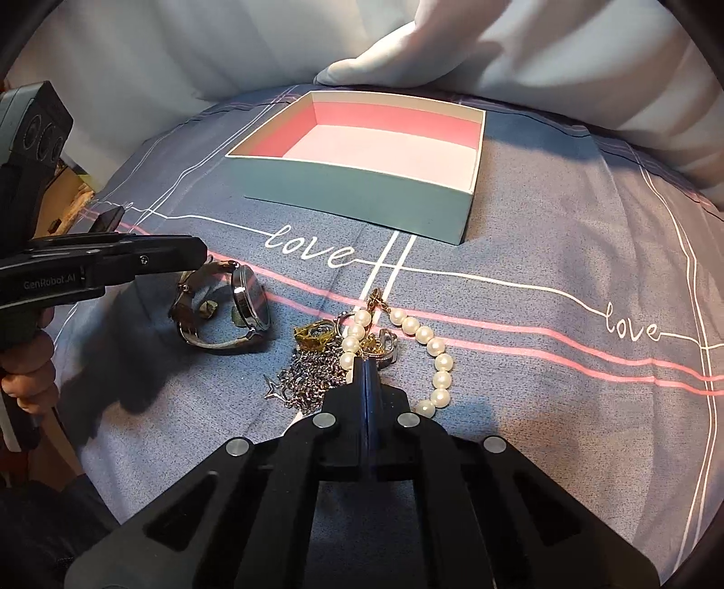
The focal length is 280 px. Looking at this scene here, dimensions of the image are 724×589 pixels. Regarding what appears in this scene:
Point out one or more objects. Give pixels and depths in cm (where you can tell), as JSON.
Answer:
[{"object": "pearl bracelet", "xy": [425, 338]}, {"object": "watch", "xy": [246, 301], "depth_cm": 14.5}]

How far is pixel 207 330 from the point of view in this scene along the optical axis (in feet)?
0.534

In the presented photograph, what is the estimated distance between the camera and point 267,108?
389 mm

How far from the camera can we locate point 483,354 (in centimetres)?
13.8

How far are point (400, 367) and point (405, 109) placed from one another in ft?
0.837

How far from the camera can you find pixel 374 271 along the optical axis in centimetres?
18.2

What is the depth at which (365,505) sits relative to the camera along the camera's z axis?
10.1 cm

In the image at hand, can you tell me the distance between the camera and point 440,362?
0.454 ft

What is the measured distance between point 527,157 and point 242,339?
30.7 cm

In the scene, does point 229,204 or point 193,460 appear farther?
point 229,204

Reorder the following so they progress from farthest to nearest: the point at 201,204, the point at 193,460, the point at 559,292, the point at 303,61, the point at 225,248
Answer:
the point at 303,61 → the point at 201,204 → the point at 225,248 → the point at 559,292 → the point at 193,460

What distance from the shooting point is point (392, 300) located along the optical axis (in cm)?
16.8

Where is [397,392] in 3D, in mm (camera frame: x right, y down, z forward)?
(14, 38, 101)

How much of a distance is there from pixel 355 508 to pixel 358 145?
0.304m

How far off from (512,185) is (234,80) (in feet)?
1.948

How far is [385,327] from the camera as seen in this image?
15.9 cm

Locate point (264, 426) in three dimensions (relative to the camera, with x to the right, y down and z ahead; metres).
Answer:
(-0.050, 0.069, 0.127)

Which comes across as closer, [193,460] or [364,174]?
[193,460]
